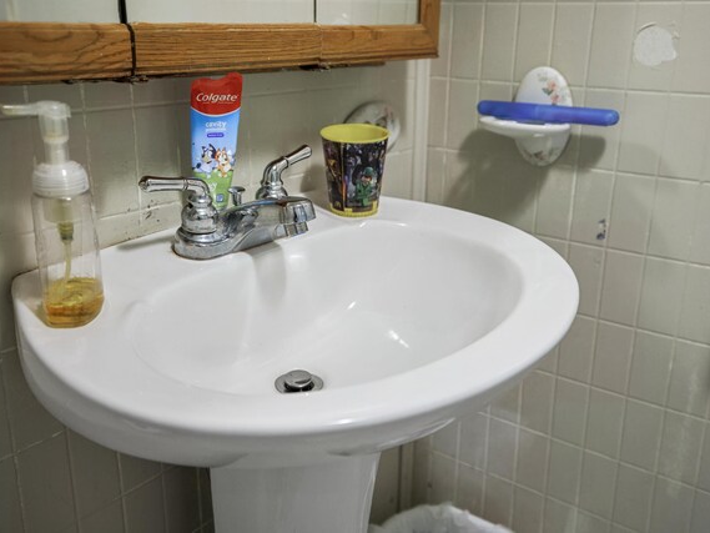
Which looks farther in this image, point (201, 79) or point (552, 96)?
point (552, 96)

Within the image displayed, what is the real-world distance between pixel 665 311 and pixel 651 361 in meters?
0.09

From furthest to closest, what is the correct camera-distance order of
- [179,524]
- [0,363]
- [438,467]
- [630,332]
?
[438,467], [630,332], [179,524], [0,363]

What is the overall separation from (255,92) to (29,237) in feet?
1.12

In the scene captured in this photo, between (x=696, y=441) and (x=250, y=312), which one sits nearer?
(x=250, y=312)

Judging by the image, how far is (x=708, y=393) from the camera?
1.05 meters

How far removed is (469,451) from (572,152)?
60cm

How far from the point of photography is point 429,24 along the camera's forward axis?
3.29ft

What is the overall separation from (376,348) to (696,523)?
65 centimetres

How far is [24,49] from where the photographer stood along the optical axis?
1.90ft

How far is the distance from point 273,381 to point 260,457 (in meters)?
0.29

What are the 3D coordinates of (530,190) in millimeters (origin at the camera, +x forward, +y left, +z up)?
(1157, -294, 127)

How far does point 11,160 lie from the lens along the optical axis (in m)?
0.69

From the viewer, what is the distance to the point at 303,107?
985 mm

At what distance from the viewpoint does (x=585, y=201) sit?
110 cm

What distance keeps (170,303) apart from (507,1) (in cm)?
74

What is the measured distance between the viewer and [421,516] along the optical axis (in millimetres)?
1326

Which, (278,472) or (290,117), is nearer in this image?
(278,472)

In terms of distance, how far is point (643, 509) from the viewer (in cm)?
115

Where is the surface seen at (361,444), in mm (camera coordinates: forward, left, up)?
(530, -5, -136)

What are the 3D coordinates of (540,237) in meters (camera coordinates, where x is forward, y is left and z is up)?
(1.17, -0.31, 0.05)

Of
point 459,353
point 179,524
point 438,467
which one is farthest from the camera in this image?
point 438,467

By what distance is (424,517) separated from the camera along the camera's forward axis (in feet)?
4.36
